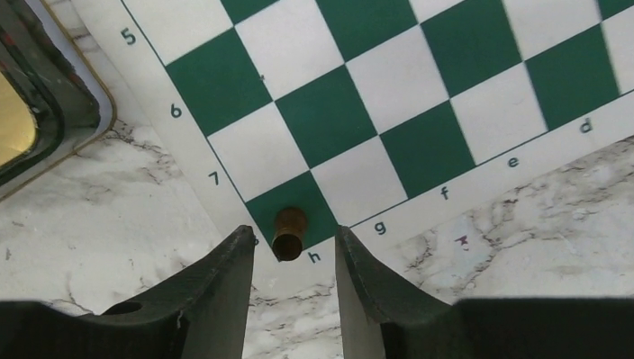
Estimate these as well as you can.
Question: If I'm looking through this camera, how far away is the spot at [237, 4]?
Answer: about 6.7 inches

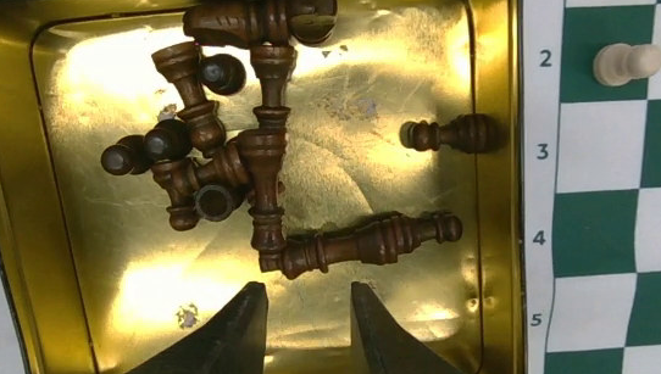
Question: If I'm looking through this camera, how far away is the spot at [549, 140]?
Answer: about 8.6 inches

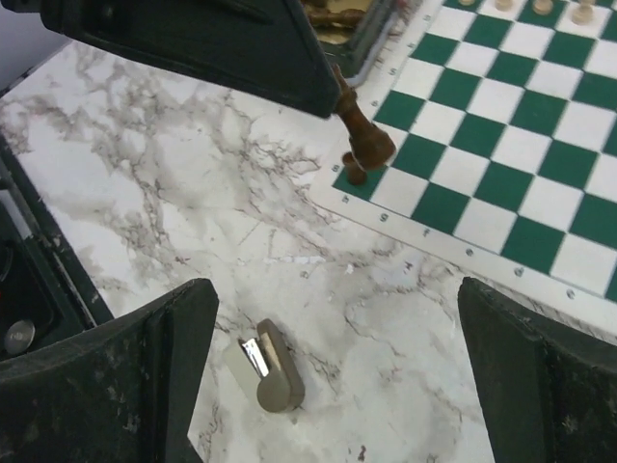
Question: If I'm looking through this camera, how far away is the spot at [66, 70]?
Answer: about 21.3 inches

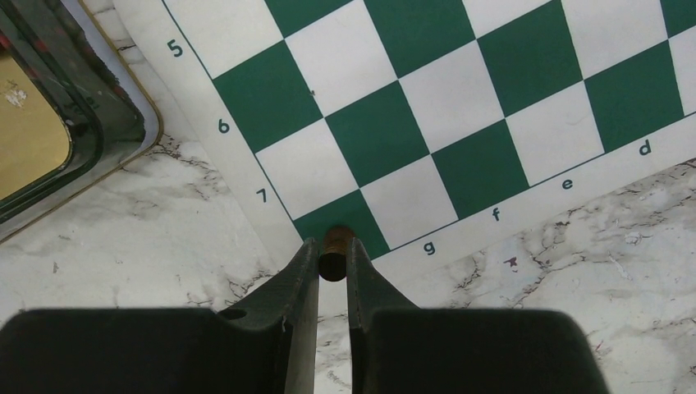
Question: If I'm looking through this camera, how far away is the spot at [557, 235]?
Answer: about 7.1 inches

